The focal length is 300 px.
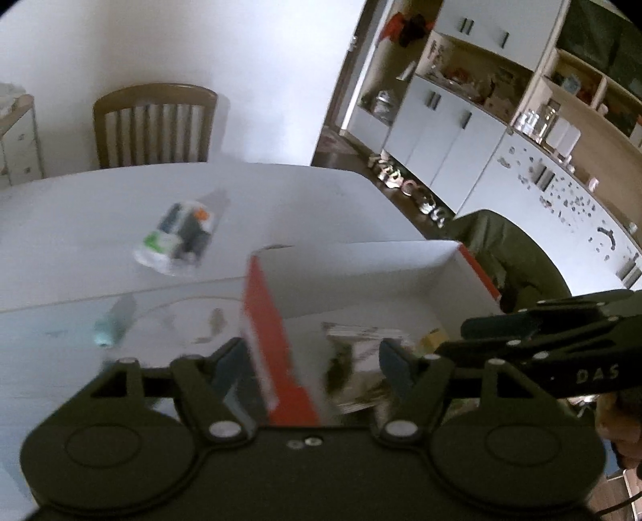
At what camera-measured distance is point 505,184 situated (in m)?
1.553

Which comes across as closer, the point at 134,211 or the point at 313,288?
the point at 313,288

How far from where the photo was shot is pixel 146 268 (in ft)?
1.047

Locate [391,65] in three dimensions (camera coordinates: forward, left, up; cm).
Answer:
(224.3, -70.8, 196.0)

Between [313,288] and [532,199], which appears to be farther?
[532,199]

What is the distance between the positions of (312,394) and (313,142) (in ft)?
4.112

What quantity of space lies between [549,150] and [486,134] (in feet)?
1.552

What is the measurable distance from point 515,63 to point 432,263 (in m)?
2.020

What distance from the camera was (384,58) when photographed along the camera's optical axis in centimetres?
226.6

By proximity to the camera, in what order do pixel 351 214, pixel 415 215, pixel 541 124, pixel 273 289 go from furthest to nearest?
pixel 415 215
pixel 541 124
pixel 351 214
pixel 273 289

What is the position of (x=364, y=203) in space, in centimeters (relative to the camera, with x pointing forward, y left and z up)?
(55.2, -9.2, 13.6)

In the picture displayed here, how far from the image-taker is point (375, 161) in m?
2.399

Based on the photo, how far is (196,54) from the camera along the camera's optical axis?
78.2 cm

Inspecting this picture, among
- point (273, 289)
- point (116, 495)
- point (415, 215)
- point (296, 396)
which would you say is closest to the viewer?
point (116, 495)

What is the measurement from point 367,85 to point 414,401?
309.1cm

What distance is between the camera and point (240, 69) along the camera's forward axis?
35.48 inches

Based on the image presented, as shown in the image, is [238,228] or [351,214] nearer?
[238,228]

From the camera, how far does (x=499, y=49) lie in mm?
1285

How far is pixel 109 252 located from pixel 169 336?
150 mm

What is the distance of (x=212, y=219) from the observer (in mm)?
384

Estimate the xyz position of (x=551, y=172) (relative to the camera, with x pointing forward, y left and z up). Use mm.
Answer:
(1271, -1365, 597)

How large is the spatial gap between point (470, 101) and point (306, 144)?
1.302 m

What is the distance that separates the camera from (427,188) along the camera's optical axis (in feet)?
7.168
